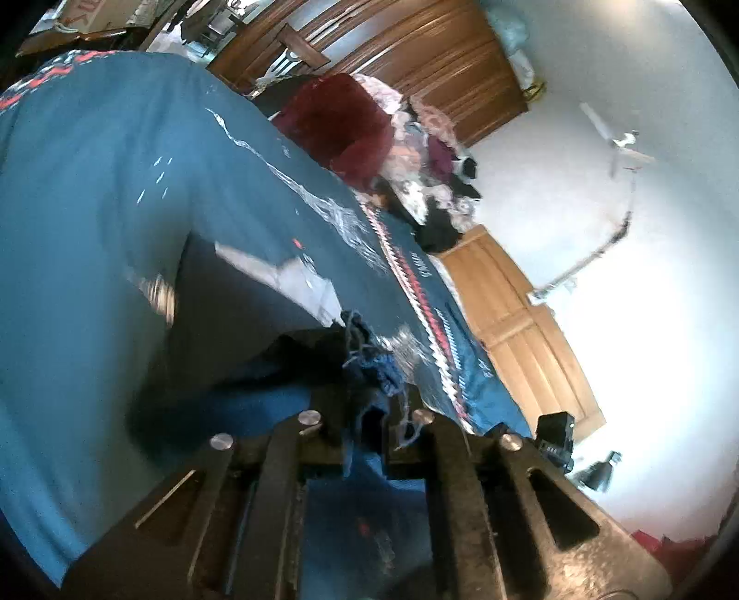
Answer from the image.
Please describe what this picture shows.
The picture shows a gripper holding a piece of dark fabric above a blue patterned cloth, with a heap of clothes, wooden furniture and a pale wall in the background.

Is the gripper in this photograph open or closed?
Almost closed, gripping dark fabric

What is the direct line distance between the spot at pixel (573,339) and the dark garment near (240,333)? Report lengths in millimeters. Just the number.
1516

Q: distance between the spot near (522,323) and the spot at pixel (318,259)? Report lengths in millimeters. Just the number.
1166

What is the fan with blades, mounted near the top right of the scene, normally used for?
Circulating air to cool a room

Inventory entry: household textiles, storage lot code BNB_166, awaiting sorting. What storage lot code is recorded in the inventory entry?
The recorded storage lot code is BNB_166.

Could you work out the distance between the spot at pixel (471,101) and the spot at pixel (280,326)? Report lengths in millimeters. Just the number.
2356

